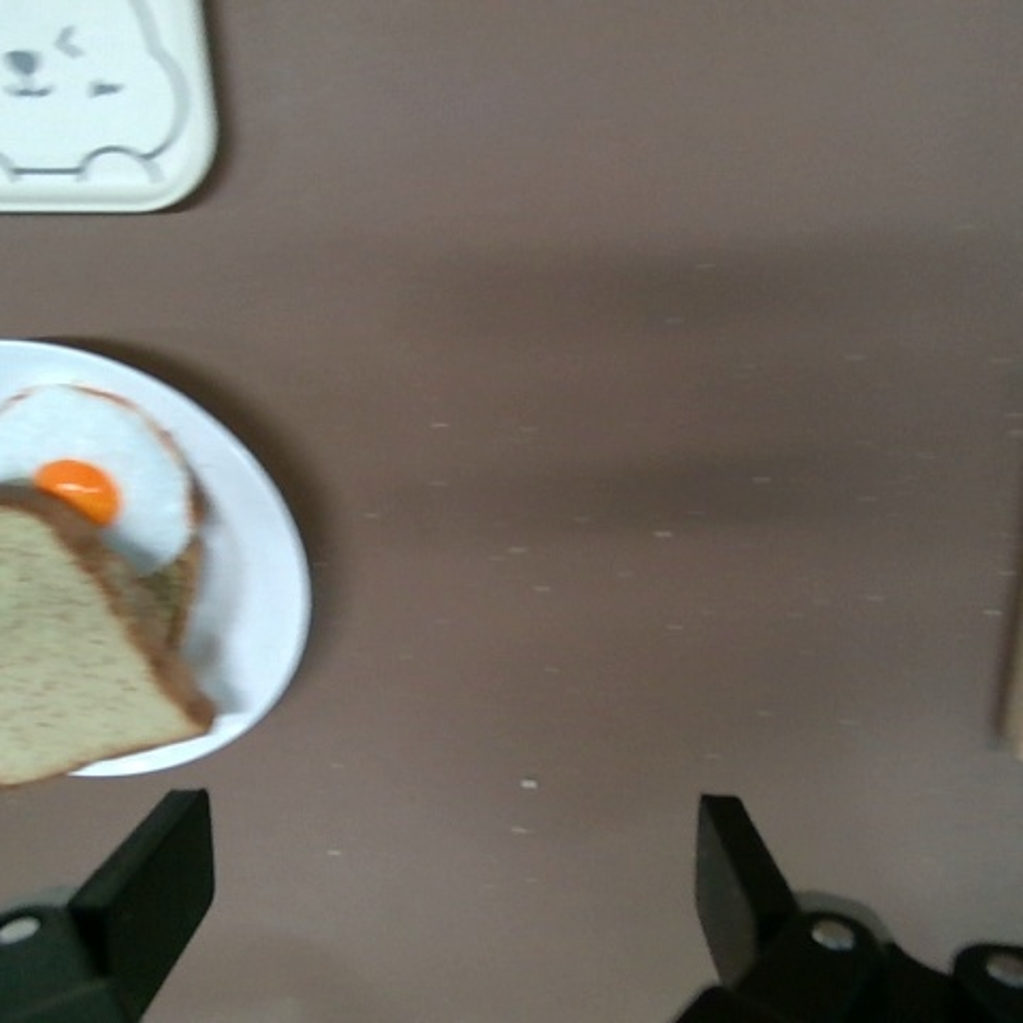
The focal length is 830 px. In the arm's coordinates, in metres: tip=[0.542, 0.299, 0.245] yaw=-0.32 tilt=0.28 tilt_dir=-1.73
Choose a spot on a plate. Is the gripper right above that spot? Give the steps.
Plate: pixel (267, 608)
Spot straight below the gripper: (463, 437)
Offset right in the picture ≈ -0.097 m
Offset up in the picture ≈ -0.075 m
Picture right, in the arm's axes = (cos(yaw), sin(yaw)) = (cos(-0.32), sin(-0.32)) = (0.949, -0.315)
Picture up, in the arm's axes = (-sin(yaw), cos(yaw)) = (0.315, 0.949)
Move = offset right * picture right + offset up * picture up = -0.097 * (0.949, -0.315) + (-0.075) * (0.315, 0.949) = (-0.116, -0.041) m
New position = tip + move = (0.542, 0.299) + (-0.116, -0.041) = (0.426, 0.258) m
Distance to move = sqrt((-0.116)^2 + (-0.041)^2) = 0.123 m
Lined up (within 0.02 m)? 0.123 >= 0.02, so no
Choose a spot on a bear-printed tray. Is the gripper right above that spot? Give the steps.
Bear-printed tray: pixel (173, 160)
Spot straight below the gripper: (463, 437)
Offset right in the picture ≈ -0.115 m
Offset up in the picture ≈ 0.123 m
Picture right, in the arm's axes = (cos(yaw), sin(yaw)) = (cos(-0.32), sin(-0.32)) = (0.949, -0.315)
Picture up, in the arm's axes = (-sin(yaw), cos(yaw)) = (0.315, 0.949)
Move = offset right * picture right + offset up * picture up = -0.115 * (0.949, -0.315) + 0.123 * (0.315, 0.949) = (-0.070, 0.153) m
New position = tip + move = (0.542, 0.299) + (-0.070, 0.153) = (0.472, 0.452) m
Distance to move = sqrt((-0.070)^2 + 0.153^2) = 0.168 m
Lined up (within 0.02 m)? 0.168 >= 0.02, so no
